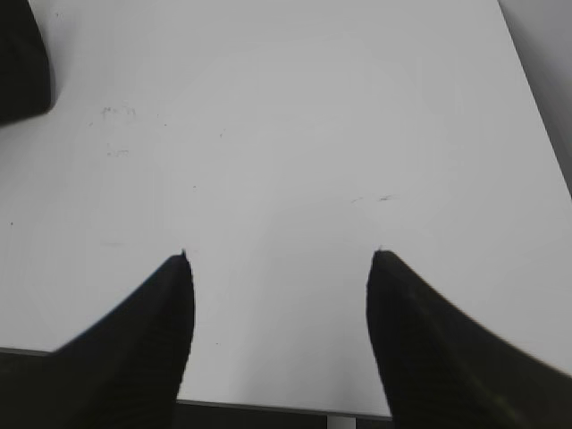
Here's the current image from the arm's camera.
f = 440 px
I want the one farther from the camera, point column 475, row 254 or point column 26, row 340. point column 475, row 254
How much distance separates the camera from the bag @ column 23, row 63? 39.5 cm
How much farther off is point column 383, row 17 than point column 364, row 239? 16.7 cm
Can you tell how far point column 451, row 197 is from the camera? 38.8 cm
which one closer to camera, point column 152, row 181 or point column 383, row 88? point column 152, row 181
